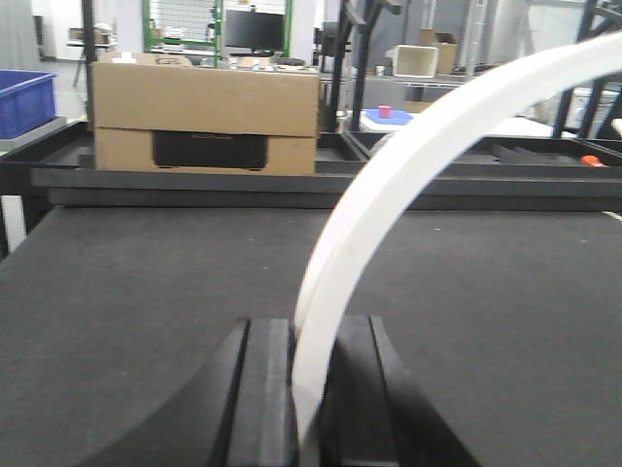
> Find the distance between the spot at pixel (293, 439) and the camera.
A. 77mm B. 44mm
A
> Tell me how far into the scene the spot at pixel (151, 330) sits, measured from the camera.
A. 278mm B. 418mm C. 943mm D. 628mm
D
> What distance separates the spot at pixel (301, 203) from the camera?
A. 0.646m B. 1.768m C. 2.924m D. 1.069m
D
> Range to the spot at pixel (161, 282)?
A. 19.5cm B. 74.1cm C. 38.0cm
B
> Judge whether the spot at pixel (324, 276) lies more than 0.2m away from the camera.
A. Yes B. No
B
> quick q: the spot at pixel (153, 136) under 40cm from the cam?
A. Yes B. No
B
